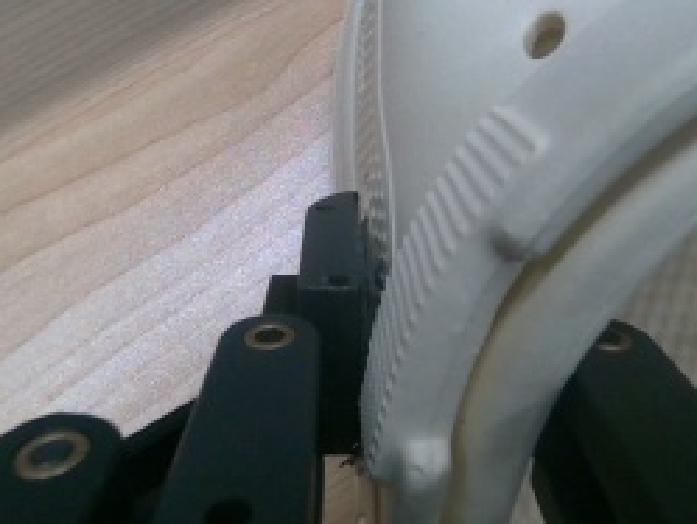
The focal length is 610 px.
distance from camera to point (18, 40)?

15.9 centimetres

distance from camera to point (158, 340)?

13.9 centimetres

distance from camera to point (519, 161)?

6.0 centimetres

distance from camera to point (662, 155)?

6.1 centimetres

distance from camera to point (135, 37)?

15.9 centimetres

